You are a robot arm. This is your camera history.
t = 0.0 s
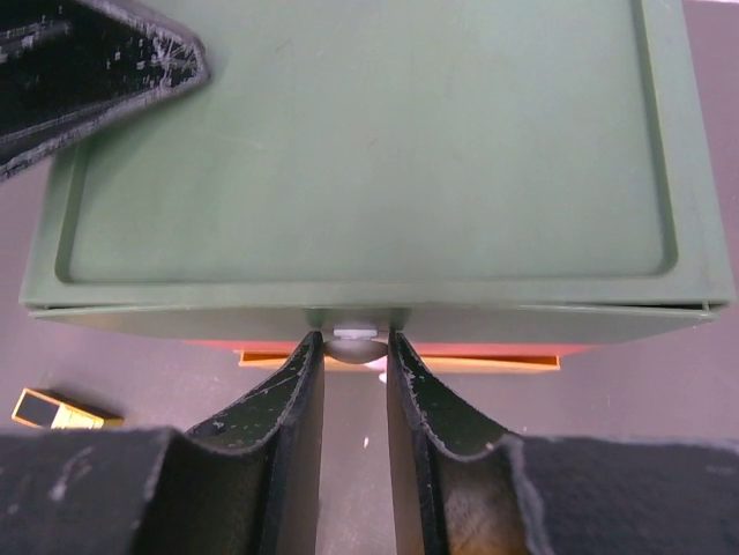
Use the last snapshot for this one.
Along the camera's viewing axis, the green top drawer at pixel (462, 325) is thirteen centimetres out.
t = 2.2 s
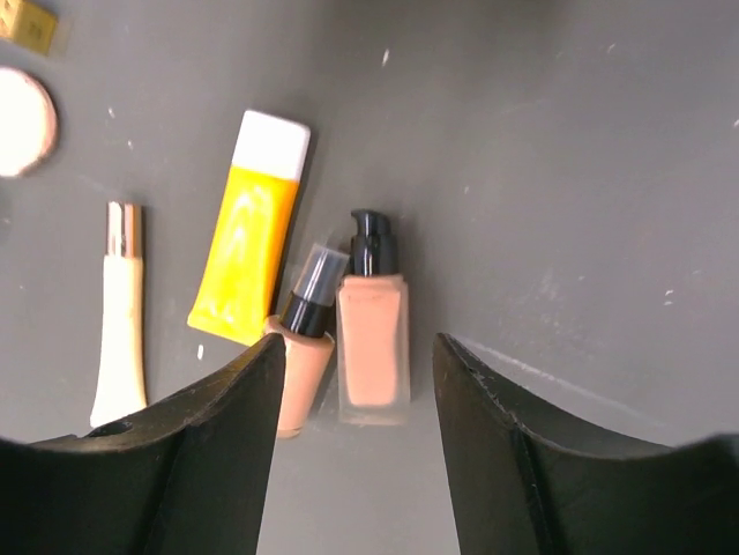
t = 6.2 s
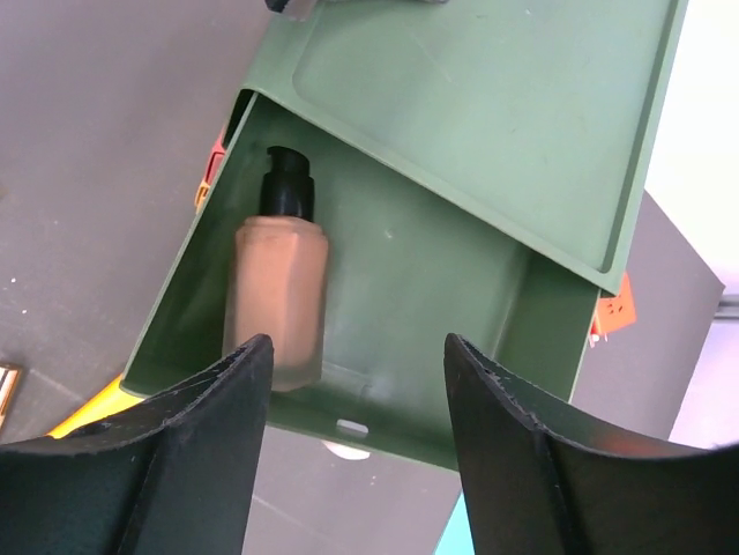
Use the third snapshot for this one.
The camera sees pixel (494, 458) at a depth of nine centimetres.
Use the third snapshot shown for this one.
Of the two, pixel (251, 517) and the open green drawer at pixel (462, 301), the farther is pixel (251, 517).
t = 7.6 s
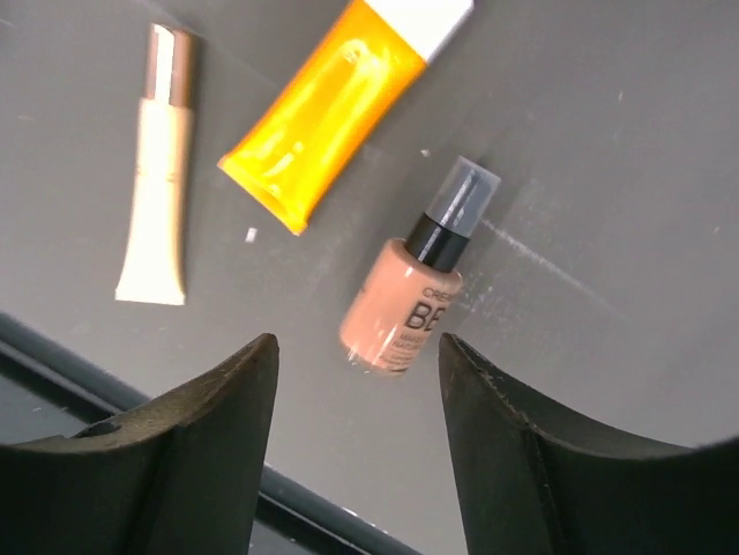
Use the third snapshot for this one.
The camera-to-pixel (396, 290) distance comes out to twenty-four centimetres.
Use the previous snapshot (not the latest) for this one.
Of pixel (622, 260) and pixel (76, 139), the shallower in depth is pixel (622, 260).
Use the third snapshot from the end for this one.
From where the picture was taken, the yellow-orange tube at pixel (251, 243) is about twenty-three centimetres away.
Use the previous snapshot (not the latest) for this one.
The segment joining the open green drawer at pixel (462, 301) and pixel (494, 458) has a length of seventeen centimetres.
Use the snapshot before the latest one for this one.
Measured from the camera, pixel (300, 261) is eighteen centimetres away.
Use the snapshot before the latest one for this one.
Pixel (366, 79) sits sixteen centimetres from the camera.
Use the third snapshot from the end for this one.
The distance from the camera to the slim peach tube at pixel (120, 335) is twenty-five centimetres.
